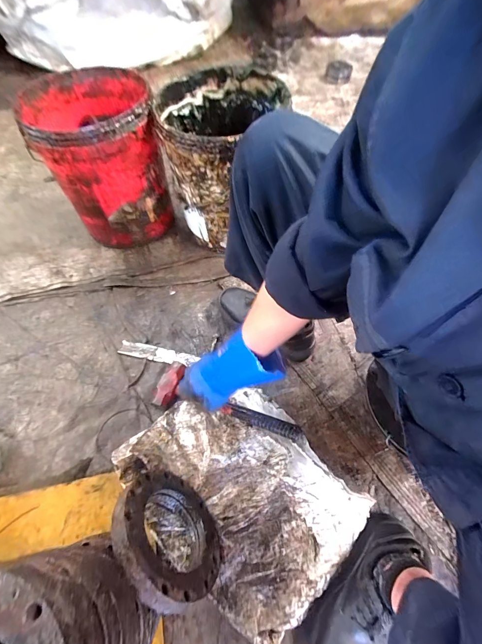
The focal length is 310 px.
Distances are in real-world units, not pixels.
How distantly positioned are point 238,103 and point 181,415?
0.790m

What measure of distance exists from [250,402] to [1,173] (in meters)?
1.250

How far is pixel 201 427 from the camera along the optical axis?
2.115 ft

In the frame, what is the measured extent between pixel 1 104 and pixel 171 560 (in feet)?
7.308

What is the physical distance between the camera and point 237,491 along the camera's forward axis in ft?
1.935

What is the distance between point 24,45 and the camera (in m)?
1.558

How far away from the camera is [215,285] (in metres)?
0.845

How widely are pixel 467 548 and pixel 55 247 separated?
1.132 metres

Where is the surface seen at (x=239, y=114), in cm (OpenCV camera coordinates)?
(-0.4, -54.8, 83.3)

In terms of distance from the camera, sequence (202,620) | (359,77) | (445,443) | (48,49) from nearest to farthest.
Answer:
(445,443) → (202,620) → (359,77) → (48,49)

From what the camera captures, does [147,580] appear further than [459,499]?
Yes

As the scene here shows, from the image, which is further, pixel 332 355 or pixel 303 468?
pixel 332 355

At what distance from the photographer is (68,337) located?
0.781m

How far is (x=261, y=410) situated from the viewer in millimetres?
665

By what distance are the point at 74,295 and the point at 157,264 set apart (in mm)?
241

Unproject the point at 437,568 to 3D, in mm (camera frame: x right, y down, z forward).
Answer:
(362, 455, 547)

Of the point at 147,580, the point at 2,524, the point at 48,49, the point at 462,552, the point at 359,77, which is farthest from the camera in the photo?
the point at 48,49

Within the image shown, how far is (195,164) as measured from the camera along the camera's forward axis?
668 mm

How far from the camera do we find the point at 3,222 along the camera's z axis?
996 millimetres

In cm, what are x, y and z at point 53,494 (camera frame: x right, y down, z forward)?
(-37.4, 34.4, 59.2)

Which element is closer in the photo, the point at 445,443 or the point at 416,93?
the point at 416,93

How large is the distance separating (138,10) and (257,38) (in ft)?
1.901

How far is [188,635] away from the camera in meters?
0.492
